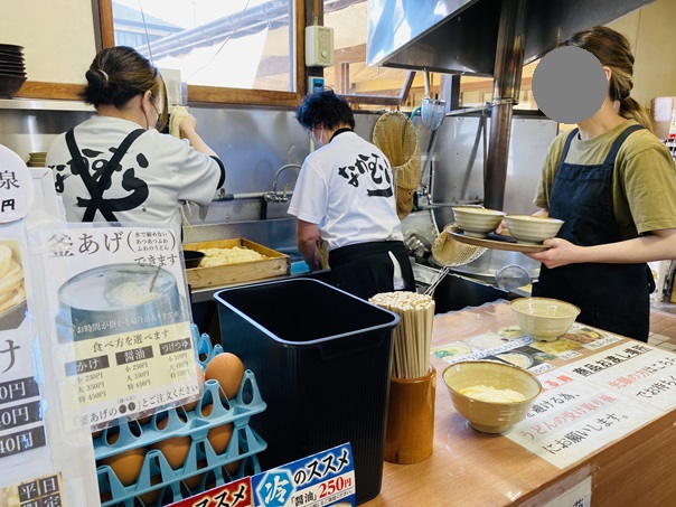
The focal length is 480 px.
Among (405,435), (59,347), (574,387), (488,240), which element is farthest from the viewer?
(488,240)

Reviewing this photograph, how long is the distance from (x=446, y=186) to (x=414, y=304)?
3.08 meters

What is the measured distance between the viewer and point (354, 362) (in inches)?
28.7

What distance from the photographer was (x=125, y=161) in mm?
1559

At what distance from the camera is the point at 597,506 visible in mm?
1030

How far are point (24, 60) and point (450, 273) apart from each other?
2.46 meters

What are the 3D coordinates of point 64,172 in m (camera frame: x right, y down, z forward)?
(-0.87, -0.26, 1.52)

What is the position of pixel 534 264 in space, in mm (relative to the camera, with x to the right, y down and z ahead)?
(1281, 73, 3113)

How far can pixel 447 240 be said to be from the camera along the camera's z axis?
2805 millimetres

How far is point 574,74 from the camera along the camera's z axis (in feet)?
5.08

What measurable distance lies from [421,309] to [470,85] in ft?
11.7

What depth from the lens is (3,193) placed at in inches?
18.2

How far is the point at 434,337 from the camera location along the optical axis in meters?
1.53

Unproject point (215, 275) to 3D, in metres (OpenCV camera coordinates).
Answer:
(-0.55, 0.10, 2.16)

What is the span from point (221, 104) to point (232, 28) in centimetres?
56

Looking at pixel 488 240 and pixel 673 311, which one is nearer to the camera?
pixel 488 240

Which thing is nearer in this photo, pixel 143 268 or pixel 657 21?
pixel 143 268

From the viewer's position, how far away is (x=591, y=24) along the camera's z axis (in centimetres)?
243

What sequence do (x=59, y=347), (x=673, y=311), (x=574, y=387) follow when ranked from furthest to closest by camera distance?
(x=673, y=311)
(x=574, y=387)
(x=59, y=347)

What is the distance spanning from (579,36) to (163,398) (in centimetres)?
181

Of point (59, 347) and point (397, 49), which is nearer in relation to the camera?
point (59, 347)

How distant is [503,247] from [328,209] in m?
1.08

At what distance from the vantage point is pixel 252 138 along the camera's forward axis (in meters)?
3.01
